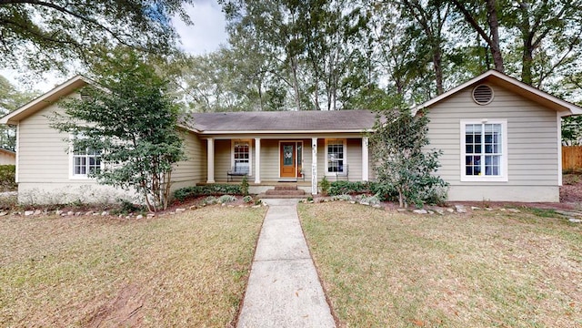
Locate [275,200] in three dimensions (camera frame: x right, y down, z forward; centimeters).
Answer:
(-57, 132, 736)

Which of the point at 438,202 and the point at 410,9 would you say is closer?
the point at 438,202

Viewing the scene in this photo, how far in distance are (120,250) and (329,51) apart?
19.2 metres

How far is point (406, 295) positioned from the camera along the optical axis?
7.63ft

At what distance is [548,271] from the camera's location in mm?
2838

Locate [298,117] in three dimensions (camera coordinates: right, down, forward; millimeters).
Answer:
(420, -2546, 11156)

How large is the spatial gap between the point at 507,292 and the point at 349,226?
2.47m

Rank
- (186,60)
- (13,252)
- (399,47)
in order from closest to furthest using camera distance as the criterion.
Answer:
1. (13,252)
2. (186,60)
3. (399,47)

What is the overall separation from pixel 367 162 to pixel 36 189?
12035 millimetres

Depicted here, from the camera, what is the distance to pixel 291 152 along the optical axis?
1017 cm

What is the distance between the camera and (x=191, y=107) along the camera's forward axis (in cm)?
704

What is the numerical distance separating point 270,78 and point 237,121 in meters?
11.5

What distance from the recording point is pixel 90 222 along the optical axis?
524cm

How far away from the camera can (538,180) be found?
663 cm

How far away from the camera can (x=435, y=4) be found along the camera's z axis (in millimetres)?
12062

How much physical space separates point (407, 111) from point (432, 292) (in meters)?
4.97

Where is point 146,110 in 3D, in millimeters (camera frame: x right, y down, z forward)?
(-3943, -1455, 5613)

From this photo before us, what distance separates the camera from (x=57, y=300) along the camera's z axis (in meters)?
2.35

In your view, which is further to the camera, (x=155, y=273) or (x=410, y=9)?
(x=410, y=9)

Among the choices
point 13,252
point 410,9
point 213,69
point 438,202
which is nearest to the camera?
point 13,252

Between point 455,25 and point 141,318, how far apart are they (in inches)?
773

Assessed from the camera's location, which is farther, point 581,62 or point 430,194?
point 581,62

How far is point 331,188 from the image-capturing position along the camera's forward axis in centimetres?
803
